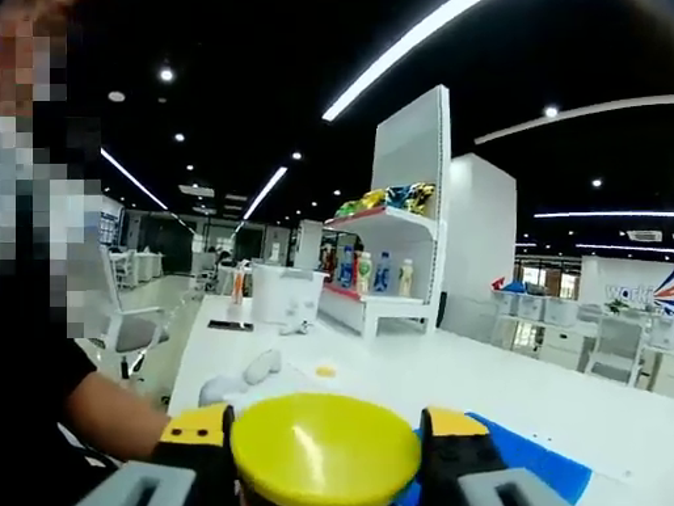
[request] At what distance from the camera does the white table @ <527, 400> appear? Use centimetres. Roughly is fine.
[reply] ~49 cm.
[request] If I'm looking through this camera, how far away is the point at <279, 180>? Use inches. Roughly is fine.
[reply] ~211 in.
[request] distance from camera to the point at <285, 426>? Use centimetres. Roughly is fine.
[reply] ~8 cm.
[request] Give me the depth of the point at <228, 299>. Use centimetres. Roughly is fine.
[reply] ~154 cm.
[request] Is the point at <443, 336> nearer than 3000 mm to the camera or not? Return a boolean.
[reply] True
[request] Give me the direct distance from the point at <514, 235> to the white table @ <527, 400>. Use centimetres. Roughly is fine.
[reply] ~338 cm.
